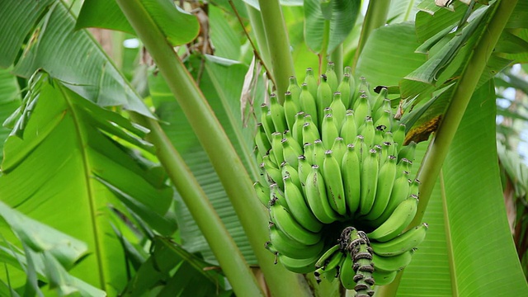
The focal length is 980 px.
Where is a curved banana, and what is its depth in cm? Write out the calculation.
Location: (351, 178)
Opposite edges: (350, 144), (353, 213)
Apparent span = √((353 - 350)² + (213 - 144)²) = 69 px
Actual span ≈ 13.0 cm
Depth = focal length × actual span / apparent span = 980 × 13.0 / 69 = 184.6 cm
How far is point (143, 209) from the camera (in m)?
2.639
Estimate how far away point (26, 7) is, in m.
2.536
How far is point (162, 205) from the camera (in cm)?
264.3
